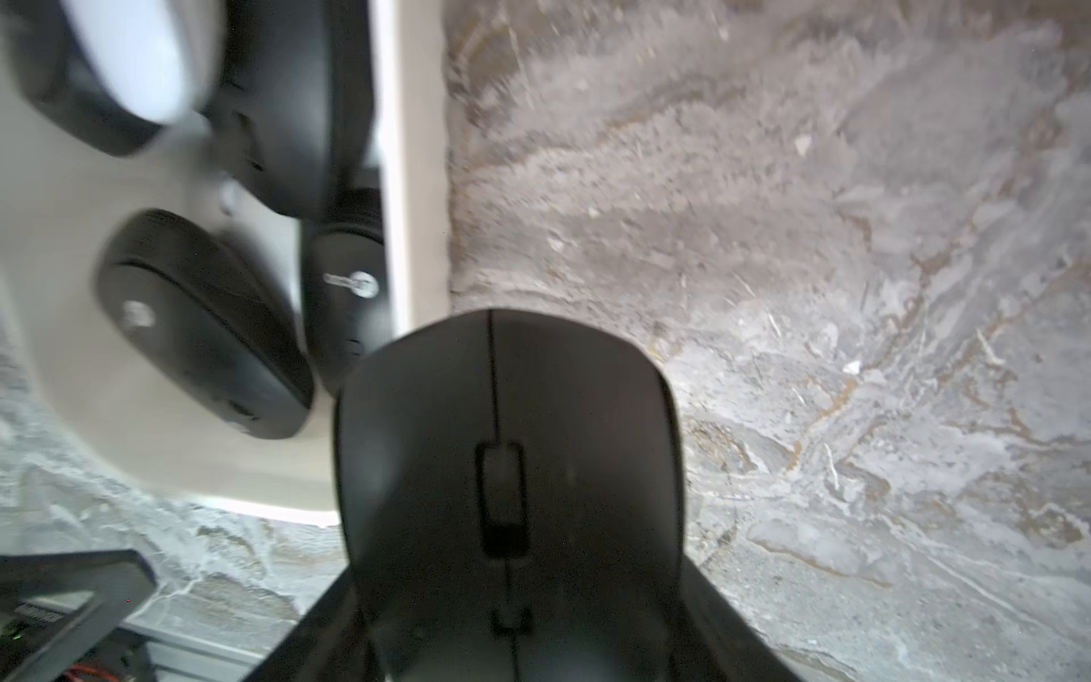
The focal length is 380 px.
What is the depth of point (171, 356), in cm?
14.6
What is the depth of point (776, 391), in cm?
16.6
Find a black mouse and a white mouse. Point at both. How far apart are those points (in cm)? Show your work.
Black mouse: pixel (183, 302), depth ≈ 13.7 cm
White mouse: pixel (153, 44), depth ≈ 9.3 cm
Offset in the image plane ≈ 6.4 cm
Depth offset = 13.7 - 9.3 = 4.4 cm
Distance = √(offset in the image plane² + depth offset²) = √(6.4² + 4.4²) = 7.8 cm
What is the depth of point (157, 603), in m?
0.287
